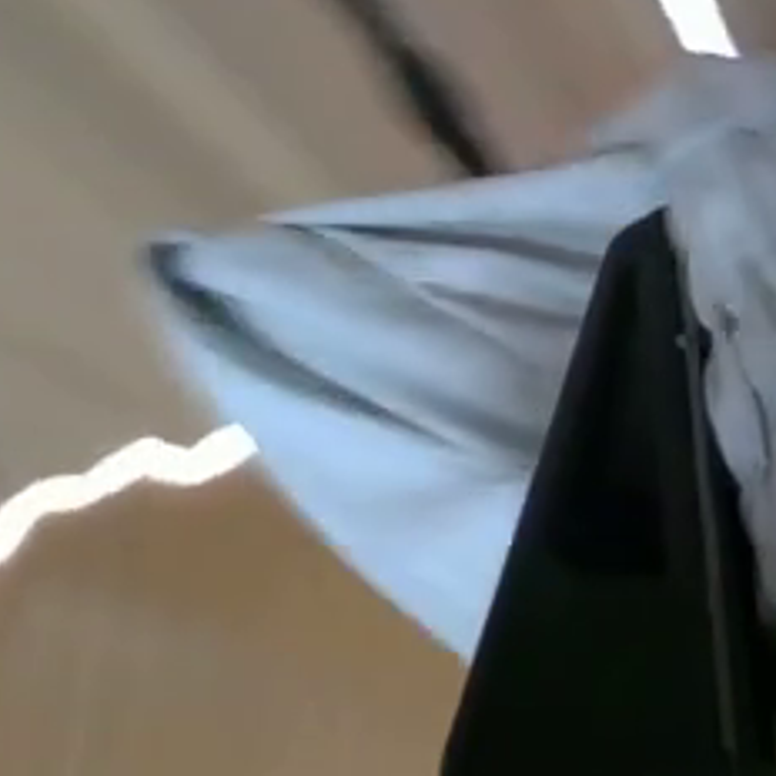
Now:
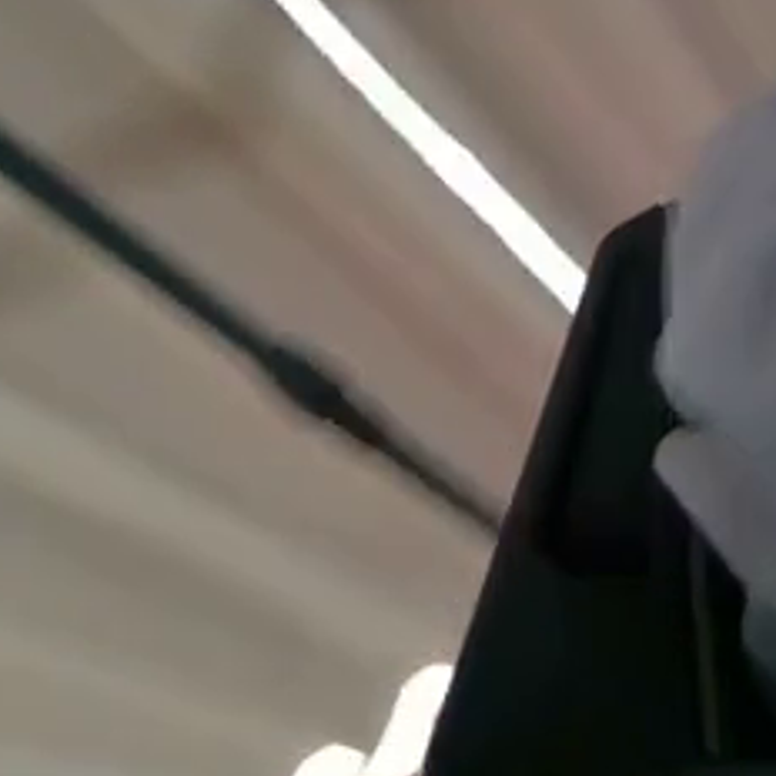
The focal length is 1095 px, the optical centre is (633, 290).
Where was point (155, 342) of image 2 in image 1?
out of view
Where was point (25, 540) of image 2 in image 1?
[121, 132]
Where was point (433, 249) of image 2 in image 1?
out of view
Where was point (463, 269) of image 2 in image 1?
out of view
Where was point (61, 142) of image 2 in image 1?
out of view
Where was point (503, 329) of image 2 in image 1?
[627, 69]
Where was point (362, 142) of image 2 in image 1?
out of view
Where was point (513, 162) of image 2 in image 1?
out of view
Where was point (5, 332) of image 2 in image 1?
out of view
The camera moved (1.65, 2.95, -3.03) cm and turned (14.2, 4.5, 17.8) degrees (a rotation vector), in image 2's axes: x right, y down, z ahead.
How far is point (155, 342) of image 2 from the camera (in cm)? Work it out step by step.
Match in image 1: out of view, so can't triangulate
Depth by eye ≈ 87.7 cm
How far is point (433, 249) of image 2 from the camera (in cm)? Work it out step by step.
Match in image 1: out of view, so can't triangulate
Depth by eye ≈ 91.7 cm
